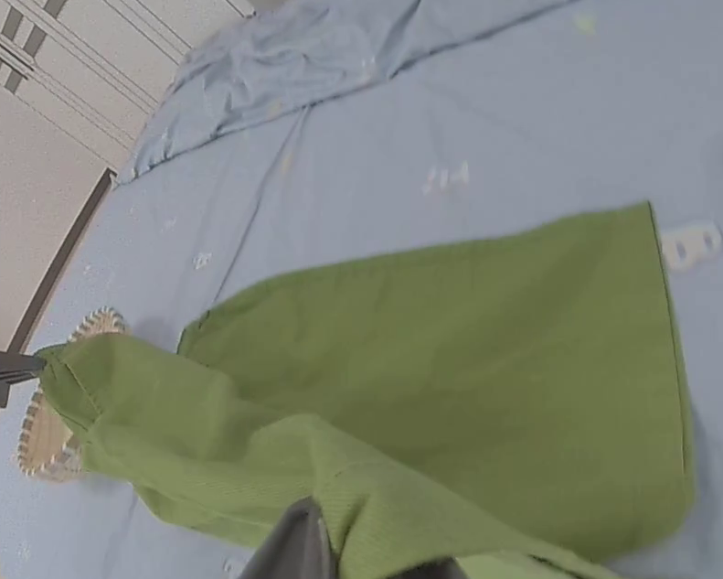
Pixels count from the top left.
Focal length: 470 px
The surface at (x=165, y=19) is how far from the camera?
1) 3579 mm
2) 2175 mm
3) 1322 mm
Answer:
3) 1322 mm
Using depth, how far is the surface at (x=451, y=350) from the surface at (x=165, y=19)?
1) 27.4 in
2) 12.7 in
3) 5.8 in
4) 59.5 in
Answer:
4) 59.5 in
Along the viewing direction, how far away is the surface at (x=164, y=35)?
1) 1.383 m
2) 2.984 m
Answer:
1) 1.383 m
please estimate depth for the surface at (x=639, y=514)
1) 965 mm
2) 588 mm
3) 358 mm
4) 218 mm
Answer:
4) 218 mm
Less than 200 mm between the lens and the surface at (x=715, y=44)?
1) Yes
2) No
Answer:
2) No
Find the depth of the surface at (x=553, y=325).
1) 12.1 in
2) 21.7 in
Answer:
1) 12.1 in
